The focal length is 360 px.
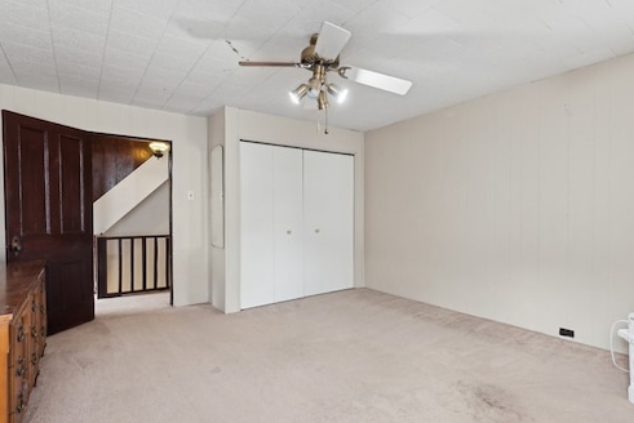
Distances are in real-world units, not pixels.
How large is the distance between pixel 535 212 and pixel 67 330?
4.80 m

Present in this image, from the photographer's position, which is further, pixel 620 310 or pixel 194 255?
pixel 194 255

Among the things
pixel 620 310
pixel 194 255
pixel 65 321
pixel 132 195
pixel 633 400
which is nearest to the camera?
pixel 633 400

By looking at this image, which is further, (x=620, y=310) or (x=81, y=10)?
(x=620, y=310)

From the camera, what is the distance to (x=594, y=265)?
124 inches

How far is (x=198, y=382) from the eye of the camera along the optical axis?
251cm

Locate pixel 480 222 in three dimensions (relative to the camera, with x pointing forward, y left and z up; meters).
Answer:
(4.03, -1.82, -0.13)

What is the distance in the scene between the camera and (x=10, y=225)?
10.4 feet

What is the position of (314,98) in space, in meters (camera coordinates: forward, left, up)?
(2.65, 0.02, 0.82)

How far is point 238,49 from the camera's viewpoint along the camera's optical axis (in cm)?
278

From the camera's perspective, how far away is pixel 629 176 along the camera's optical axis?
2.97m

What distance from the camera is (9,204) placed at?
3.16 metres

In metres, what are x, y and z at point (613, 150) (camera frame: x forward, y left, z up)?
(3.05, -2.50, 0.51)

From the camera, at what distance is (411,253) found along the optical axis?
4.86m

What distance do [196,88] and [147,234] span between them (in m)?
3.43

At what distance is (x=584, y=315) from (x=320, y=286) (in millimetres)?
3044

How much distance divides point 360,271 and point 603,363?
3.24 meters

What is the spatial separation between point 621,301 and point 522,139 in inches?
66.2

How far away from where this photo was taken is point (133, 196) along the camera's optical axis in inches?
229

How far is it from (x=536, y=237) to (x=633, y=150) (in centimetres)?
106

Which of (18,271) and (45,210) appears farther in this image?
(45,210)

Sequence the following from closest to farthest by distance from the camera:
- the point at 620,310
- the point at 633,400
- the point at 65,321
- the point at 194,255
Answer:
the point at 633,400 → the point at 620,310 → the point at 65,321 → the point at 194,255

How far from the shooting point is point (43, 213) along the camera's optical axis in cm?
342
